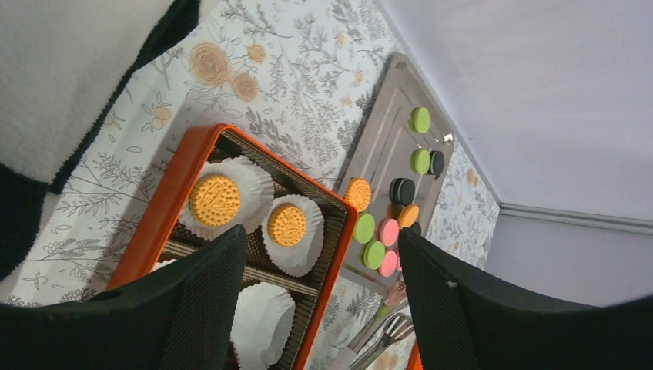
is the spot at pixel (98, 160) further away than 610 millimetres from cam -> no
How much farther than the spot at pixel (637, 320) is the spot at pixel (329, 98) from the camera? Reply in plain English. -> The gap is 386 millimetres.
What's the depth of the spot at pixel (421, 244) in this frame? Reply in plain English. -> That's 119 millimetres.
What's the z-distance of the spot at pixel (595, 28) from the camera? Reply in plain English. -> I'd say 406 millimetres.
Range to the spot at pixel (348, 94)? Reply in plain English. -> About 450 millimetres.
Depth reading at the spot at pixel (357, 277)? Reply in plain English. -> The spot at pixel (357, 277) sits about 497 millimetres away.
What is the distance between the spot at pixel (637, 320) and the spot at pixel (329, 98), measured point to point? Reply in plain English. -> Around 409 millimetres.
